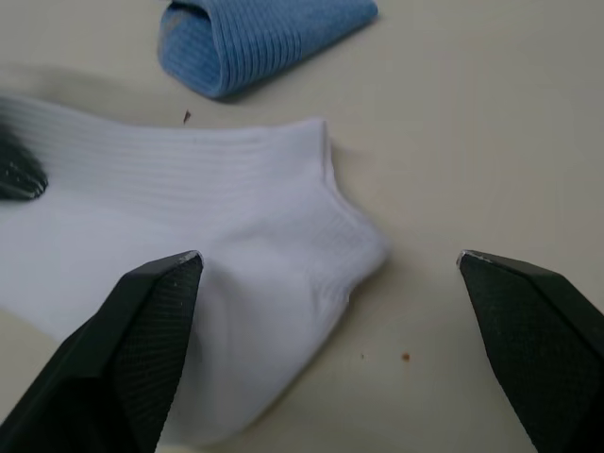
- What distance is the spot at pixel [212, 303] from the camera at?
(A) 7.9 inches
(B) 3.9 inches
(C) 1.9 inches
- (B)
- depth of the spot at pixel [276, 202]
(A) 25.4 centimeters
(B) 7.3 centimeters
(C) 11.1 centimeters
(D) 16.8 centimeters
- (C)
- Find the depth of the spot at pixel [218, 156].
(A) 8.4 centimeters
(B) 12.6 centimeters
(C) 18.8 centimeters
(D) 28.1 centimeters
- (B)
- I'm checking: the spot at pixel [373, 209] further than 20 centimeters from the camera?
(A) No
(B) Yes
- (A)
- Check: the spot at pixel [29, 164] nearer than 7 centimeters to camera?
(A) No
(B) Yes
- (A)
